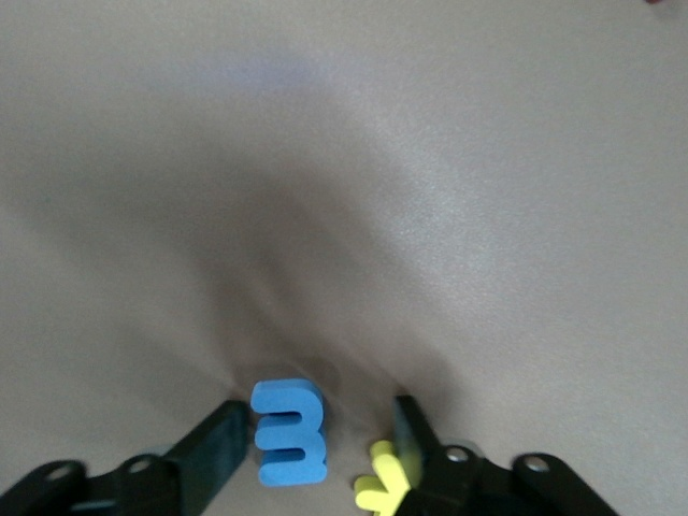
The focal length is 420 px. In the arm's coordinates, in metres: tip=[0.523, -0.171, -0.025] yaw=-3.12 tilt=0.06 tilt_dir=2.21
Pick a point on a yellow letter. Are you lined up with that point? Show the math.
Yellow letter: at (383, 485)
Going straight down, the gripper lands at: (319, 411)
Offset right in the image ≈ 0.023 m
Offset up in the image ≈ -0.019 m
Image right, in the arm's axes = (cos(yaw), sin(yaw)) = (cos(-3.12), sin(-3.12)) = (-1.000, -0.022)
Image up, in the arm's axes = (-sin(yaw), cos(yaw)) = (0.022, -1.000)
Move = offset right · image right + offset up · image up = 0.023 · (-1.000, -0.022) + (-0.019) · (0.022, -1.000) = (-0.023, 0.018) m
Target = tip + move = (0.523, -0.171) + (-0.023, 0.018) = (0.500, -0.153) m
Length of the move = √((-0.023)² + 0.018²) = 0.029 m
Lined up (within 0.02 m)? 0.029 ≥ 0.02, so no
